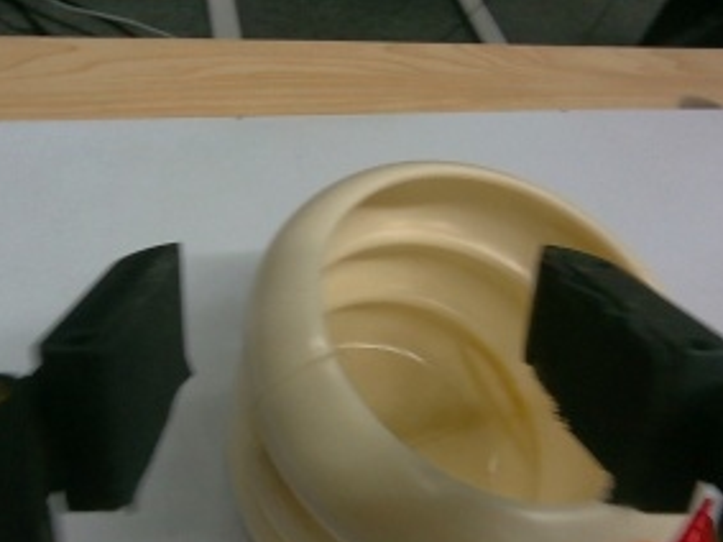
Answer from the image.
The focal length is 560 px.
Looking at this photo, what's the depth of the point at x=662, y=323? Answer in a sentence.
Relative to the camera, the point at x=662, y=323 sits at a depth of 7.5 cm.
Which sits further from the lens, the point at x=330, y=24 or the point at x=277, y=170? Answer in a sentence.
Checking the point at x=277, y=170 against the point at x=330, y=24, the farther from the camera turns out to be the point at x=330, y=24.
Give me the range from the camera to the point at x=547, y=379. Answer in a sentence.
The distance from the camera to the point at x=547, y=379 comes out to 9.5 cm.
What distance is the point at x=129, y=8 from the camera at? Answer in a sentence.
The distance between the lens and the point at x=129, y=8 is 132.1 cm.
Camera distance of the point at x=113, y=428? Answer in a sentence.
Along the camera's viewing axis, the point at x=113, y=428 is 7.0 cm out.
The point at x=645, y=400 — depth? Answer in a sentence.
Relative to the camera, the point at x=645, y=400 sits at a depth of 7.2 cm.
